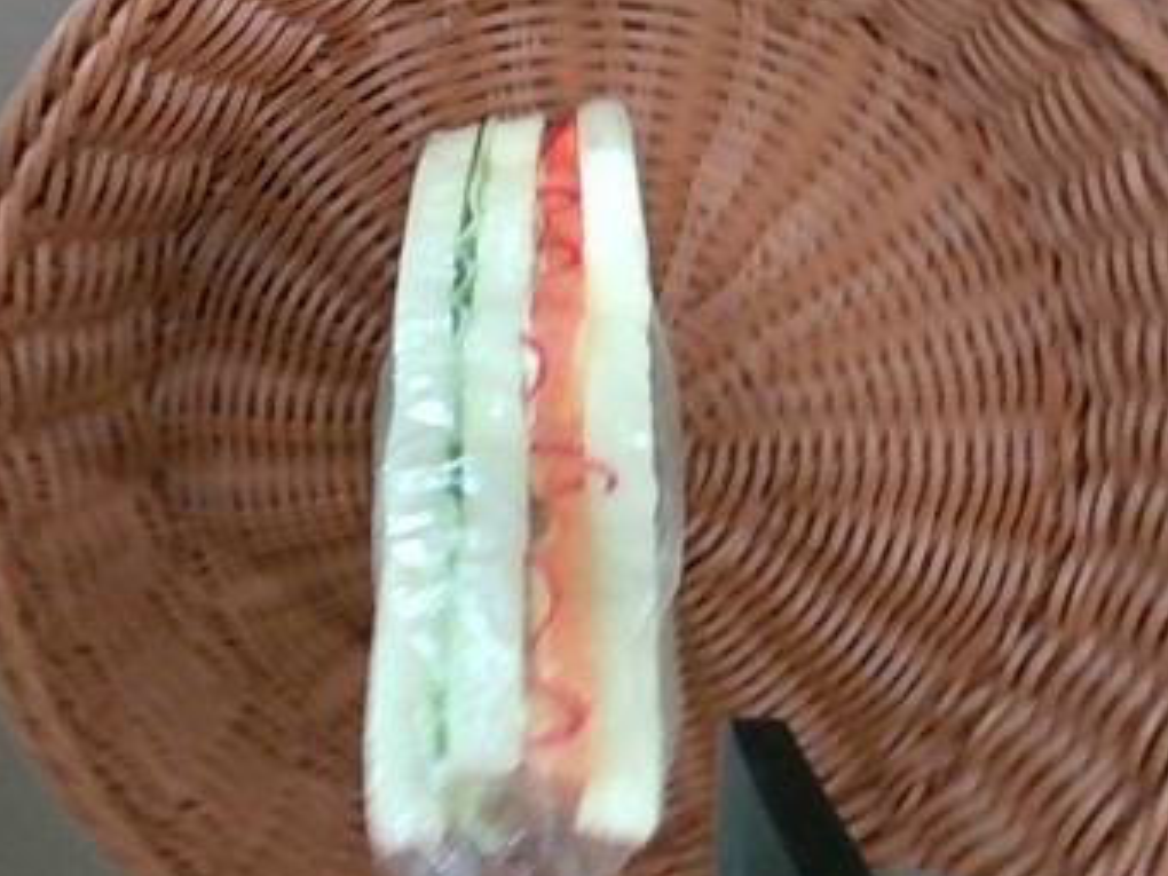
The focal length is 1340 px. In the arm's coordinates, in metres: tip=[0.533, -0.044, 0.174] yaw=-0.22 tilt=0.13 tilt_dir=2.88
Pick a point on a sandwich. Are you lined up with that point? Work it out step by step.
Sandwich: at (523, 537)
Spot straight below the gripper: (419, 536)
Offset right in the picture ≈ 0.018 m
Offset up in the picture ≈ 0.000 m
Picture right, in the arm's axes = (cos(yaw), sin(yaw)) = (cos(-0.22), sin(-0.22)) = (0.976, -0.218)
Picture up, in the arm's axes = (-sin(yaw), cos(yaw)) = (0.218, 0.976)
Move = offset right * picture right + offset up * picture up = 0.018 * (0.976, -0.218) + 0.000 * (0.218, 0.976) = (0.018, -0.004) m
New position = tip + move = (0.533, -0.044) + (0.018, -0.004) = (0.551, -0.048) m
Distance to move = sqrt(0.018^2 + (-0.004)^2) = 0.018 m
Lined up (within 0.02 m)? 0.018 < 0.02, so yes
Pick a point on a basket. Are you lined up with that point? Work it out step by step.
Basket: at (190, 53)
Spot straight below the gripper: (419, 536)
Offset right in the picture ≈ -0.055 m
Offset up in the picture ≈ 0.087 m
Picture right, in the arm's axes = (cos(yaw), sin(yaw)) = (cos(-0.22), sin(-0.22)) = (0.976, -0.218)
Picture up, in the arm's axes = (-sin(yaw), cos(yaw)) = (0.218, 0.976)
Move = offset right * picture right + offset up * picture up = -0.055 * (0.976, -0.218) + 0.087 * (0.218, 0.976) = (-0.035, 0.097) m
New position = tip + move = (0.533, -0.044) + (-0.035, 0.097) = (0.498, 0.053) m
Distance to move = sqrt((-0.035)^2 + 0.097^2) = 0.103 m
Lined up (within 0.02 m)? 0.103 >= 0.02, so no
